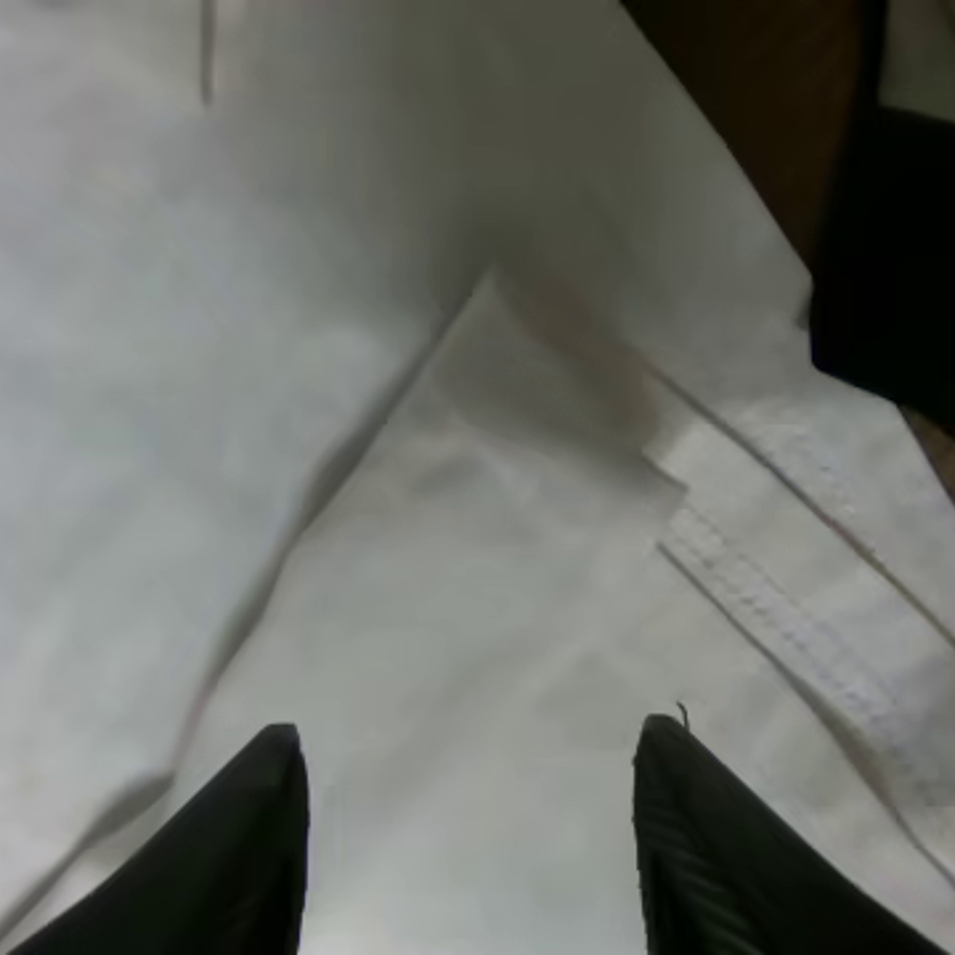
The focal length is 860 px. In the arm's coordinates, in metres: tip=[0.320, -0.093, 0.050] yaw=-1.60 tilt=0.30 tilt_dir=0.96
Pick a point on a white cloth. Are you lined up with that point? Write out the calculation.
White cloth: pixel (38, 295)
Going straight down, the gripper lands at: (548, 593)
Error right in the picture ≈ -0.101 m
Error up in the picture ≈ 0.048 m
Picture right, in the arm's axes = (cos(yaw), sin(yaw)) = (cos(-1.60), sin(-1.60)) = (-0.029, -1.000)
Picture up, in the arm's axes = (-sin(yaw), cos(yaw)) = (1.000, -0.029)
Move = error right × picture right + error up × picture up = -0.101 × (-0.029, -1.000) + 0.048 × (1.000, -0.029) = (0.051, 0.100) m
Goal = tip + move = (0.320, -0.093) + (0.051, 0.100) = (0.371, 0.007) m
Distance to move = √(0.051² + 0.100²) = 0.112 m
Lined up (within 0.02 m)? 0.112 ≥ 0.02, so no
